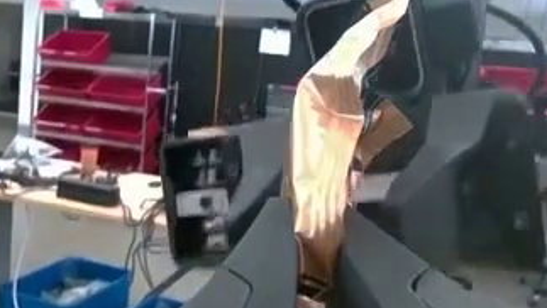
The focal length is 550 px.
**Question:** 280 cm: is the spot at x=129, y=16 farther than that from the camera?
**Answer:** Yes

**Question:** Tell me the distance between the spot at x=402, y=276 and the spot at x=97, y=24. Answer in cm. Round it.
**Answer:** 537 cm

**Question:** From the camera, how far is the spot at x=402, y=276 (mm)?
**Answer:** 73 mm

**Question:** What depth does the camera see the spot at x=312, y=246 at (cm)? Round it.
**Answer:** 9 cm

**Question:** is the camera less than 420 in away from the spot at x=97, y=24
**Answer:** Yes

